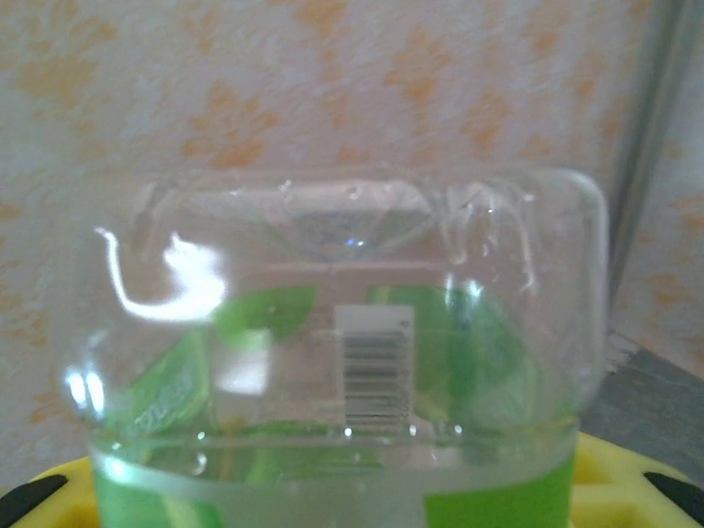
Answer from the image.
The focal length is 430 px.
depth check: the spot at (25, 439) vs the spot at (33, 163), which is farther I think the spot at (25, 439).
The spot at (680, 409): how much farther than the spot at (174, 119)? by 325mm
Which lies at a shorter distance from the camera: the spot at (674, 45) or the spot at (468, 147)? Looks like the spot at (468, 147).
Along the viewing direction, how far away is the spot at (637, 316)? Somewhere near 636mm.
